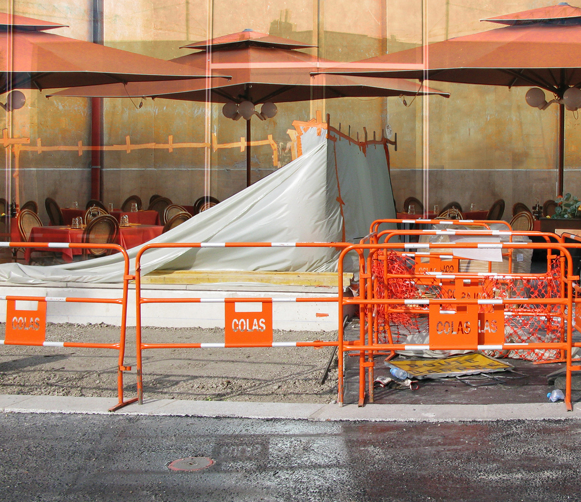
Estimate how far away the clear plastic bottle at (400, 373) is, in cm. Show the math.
Edge pixels: (390, 369), (409, 377)
Real span ≈ 16.2 cm
Span in the image = √((409 − 390)² + (377 − 369)²) = 21 px
Focal length ≈ 630 px
Distance from the camera = focal length × real span / span in the image = 630 × 16.2 / 21 = 486.0 cm
